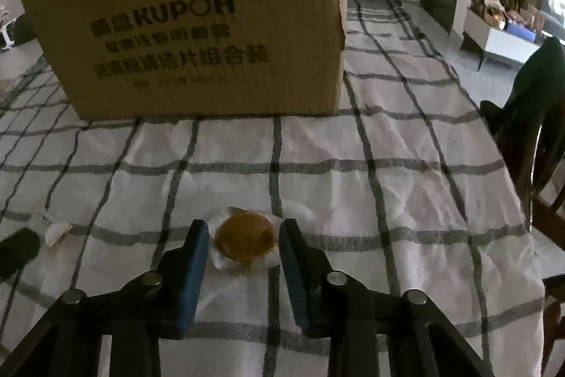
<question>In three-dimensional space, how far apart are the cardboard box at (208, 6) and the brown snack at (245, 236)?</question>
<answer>approximately 12.3 cm</answer>
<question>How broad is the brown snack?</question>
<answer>approximately 2.5 cm</answer>
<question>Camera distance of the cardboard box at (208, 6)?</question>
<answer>approximately 13.6 cm</answer>
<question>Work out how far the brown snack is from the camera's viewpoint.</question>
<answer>approximately 12.2 cm</answer>
